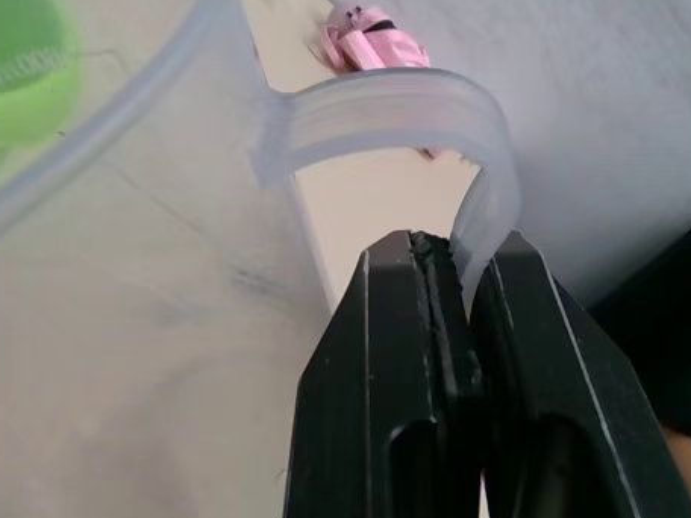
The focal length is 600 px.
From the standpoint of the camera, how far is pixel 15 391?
21.0 centimetres

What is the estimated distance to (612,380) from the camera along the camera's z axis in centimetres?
6.0

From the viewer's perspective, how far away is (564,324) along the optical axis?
0.064 metres

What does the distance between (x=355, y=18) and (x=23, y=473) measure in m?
0.551

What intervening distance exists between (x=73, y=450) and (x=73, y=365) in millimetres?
29

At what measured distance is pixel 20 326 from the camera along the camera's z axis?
0.694 feet

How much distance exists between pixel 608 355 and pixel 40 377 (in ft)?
0.667

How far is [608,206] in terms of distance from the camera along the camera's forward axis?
2.841 feet

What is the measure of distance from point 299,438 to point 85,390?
0.177m

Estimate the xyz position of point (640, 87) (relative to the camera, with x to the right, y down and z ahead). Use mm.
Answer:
(384, -225, 746)

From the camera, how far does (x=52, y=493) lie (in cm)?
20.8

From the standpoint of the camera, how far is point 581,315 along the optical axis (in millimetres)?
65

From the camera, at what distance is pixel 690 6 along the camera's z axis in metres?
0.677

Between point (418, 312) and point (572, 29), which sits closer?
point (418, 312)

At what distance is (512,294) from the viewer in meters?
0.066

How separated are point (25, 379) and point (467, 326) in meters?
0.192

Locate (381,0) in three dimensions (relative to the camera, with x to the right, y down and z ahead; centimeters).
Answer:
(4.3, -31.1, 71.4)

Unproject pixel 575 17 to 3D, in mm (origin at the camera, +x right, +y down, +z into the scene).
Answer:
(279, -294, 701)
